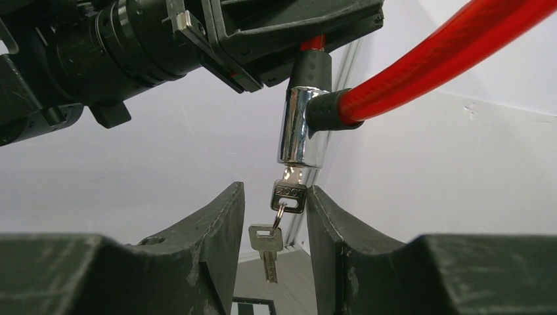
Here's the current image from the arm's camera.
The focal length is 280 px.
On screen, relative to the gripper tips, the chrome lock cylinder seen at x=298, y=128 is higher.
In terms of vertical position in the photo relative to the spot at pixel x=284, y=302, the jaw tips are further up.
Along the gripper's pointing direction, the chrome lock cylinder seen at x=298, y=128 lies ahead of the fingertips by 1.8 cm.
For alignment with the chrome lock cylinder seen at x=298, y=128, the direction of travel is right.
